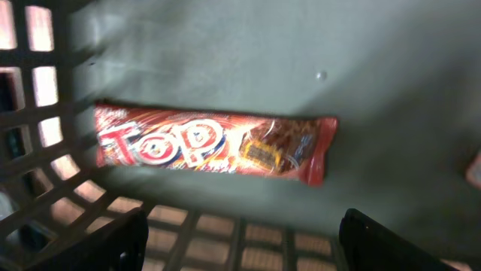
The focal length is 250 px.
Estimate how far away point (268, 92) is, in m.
0.172
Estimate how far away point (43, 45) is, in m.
0.153
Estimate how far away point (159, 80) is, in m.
0.177
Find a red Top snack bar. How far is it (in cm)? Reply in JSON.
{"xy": [214, 147], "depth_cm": 16.8}
